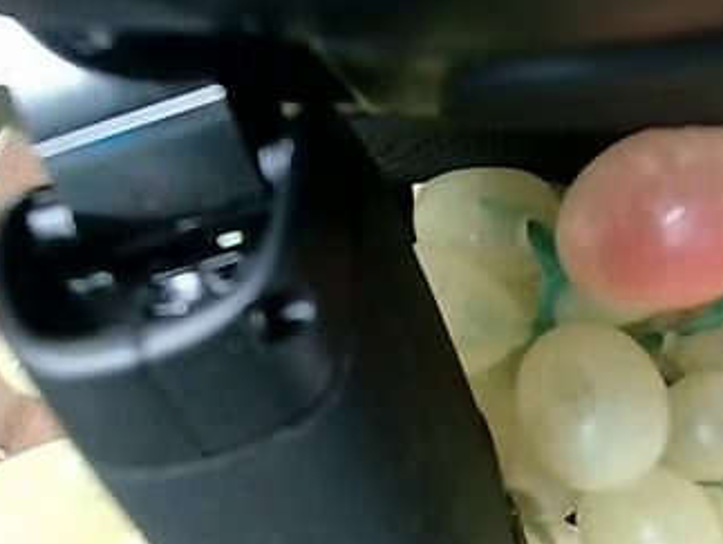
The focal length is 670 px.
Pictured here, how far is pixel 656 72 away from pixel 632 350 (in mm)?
39

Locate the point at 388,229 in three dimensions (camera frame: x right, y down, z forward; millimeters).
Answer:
(3, -4, 64)

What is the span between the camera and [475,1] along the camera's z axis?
1.93 inches

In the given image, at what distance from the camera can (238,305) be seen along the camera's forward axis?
53 mm

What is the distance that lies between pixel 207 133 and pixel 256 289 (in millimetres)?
13

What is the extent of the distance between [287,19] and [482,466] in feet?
0.157

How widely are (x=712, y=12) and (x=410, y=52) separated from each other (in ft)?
0.073

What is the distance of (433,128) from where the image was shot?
9.0 centimetres

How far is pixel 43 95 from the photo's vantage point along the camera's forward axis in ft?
0.190

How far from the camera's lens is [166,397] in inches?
2.22

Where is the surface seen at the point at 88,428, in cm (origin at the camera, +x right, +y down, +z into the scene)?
(-2.2, 1.3, 5.9)

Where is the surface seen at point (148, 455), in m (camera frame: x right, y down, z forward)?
(-0.018, 0.016, 0.060)

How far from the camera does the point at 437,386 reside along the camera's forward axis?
0.066 metres

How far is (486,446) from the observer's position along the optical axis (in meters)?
0.076

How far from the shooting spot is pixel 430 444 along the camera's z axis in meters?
0.065

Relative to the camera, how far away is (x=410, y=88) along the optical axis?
0.209 ft

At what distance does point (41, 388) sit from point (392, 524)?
32 millimetres
